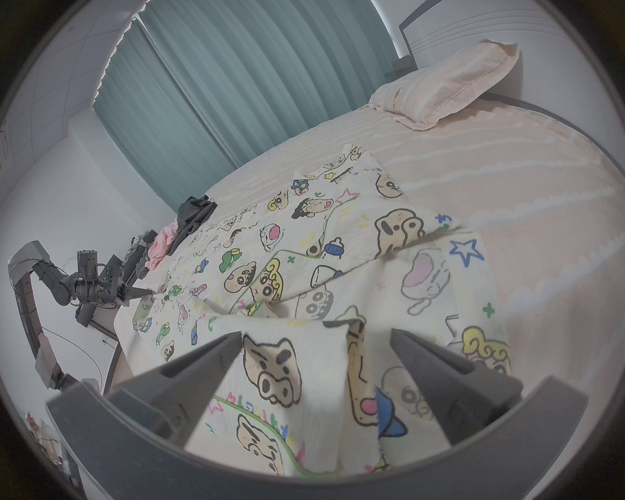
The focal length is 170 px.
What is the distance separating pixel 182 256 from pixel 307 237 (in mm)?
435

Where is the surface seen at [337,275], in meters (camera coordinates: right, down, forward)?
(0.021, 0.022, 0.144)

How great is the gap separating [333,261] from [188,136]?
2.14 metres

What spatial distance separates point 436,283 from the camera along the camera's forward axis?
9.5 centimetres

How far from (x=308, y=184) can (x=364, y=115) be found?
57.7cm

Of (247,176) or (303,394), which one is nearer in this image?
(303,394)

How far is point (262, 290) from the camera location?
15.8 centimetres

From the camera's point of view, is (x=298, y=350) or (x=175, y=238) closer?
(x=298, y=350)

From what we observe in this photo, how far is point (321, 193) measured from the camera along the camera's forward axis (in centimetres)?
25.2

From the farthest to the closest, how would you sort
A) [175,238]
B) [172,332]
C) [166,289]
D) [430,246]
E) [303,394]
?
[175,238]
[166,289]
[172,332]
[430,246]
[303,394]

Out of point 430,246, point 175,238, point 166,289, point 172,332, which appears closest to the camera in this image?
point 430,246

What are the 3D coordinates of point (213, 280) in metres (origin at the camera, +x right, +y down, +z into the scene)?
(-0.164, 0.049, 0.252)

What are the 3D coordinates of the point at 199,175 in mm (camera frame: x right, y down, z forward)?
(-1340, -883, 1662)

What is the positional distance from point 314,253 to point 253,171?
30.29 inches

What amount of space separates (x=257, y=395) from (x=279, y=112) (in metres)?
1.68

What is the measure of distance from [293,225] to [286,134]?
1.48 m

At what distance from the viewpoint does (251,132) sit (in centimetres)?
131.2

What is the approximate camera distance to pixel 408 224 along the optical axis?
11.6 cm

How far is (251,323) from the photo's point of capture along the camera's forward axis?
0.10 meters

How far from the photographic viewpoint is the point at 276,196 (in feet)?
0.94

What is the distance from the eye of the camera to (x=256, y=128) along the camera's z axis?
4.204ft

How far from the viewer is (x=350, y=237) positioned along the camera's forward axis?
5.88 inches

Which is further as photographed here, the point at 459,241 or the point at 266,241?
the point at 266,241
